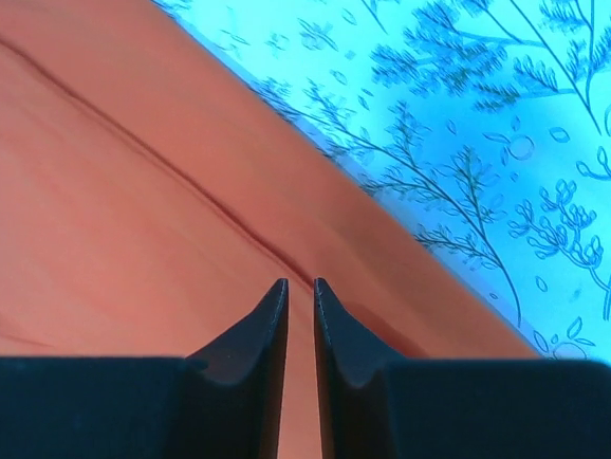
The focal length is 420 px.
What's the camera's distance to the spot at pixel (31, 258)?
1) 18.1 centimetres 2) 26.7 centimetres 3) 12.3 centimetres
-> 2) 26.7 centimetres
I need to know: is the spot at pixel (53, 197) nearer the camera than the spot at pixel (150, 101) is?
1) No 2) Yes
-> 1) No
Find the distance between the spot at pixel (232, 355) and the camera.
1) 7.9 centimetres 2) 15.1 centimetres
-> 1) 7.9 centimetres
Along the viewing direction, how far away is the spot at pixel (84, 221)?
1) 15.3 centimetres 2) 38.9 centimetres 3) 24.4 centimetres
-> 3) 24.4 centimetres
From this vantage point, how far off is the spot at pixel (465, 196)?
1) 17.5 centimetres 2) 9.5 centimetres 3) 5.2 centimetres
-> 1) 17.5 centimetres
